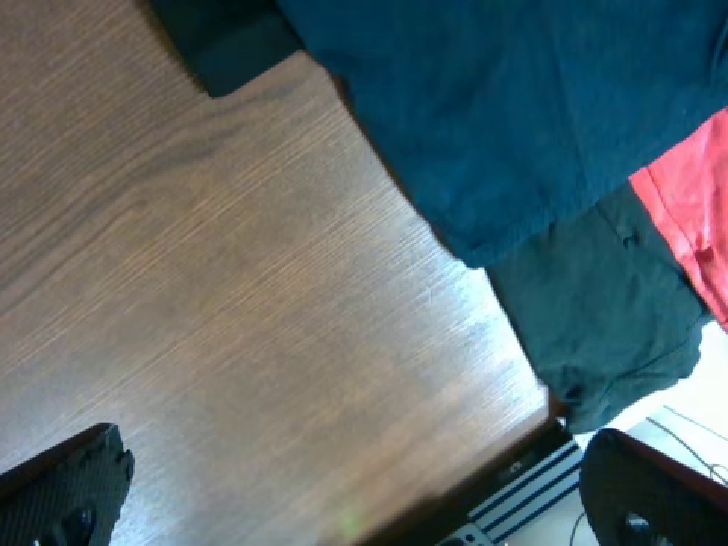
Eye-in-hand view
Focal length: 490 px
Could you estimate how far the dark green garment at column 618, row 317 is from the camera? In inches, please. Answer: About 13.6 in.
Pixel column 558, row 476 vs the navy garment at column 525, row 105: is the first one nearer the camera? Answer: no
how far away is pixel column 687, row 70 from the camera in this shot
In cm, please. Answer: 27.0 cm from the camera.
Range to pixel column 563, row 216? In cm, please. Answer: I'd estimate 30.1 cm.
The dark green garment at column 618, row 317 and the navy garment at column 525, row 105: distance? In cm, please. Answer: About 17.3 cm, straight-line.
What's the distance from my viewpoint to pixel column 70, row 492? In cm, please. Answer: About 7.6 cm from the camera.
